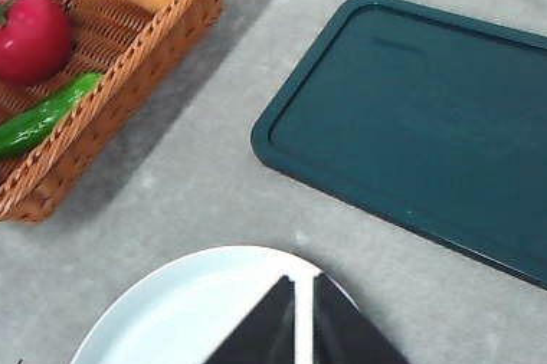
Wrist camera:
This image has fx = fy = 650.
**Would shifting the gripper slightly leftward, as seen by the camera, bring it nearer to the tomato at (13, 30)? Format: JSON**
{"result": "yes"}

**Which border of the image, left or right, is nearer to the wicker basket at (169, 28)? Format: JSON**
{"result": "left"}

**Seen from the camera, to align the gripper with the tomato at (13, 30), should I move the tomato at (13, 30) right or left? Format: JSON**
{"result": "right"}

